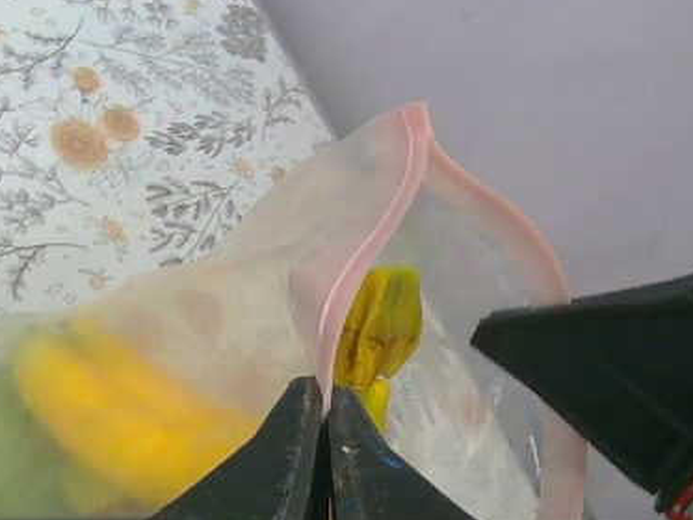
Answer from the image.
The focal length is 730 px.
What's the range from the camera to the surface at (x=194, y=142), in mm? about 577 millimeters
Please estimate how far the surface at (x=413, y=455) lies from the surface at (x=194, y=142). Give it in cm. about 31.2 centimeters
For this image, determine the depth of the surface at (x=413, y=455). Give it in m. about 0.604 meters
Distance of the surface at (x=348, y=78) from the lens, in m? about 0.708 meters
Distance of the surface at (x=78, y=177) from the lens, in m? about 0.499 meters
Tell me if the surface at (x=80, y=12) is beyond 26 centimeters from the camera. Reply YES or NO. YES
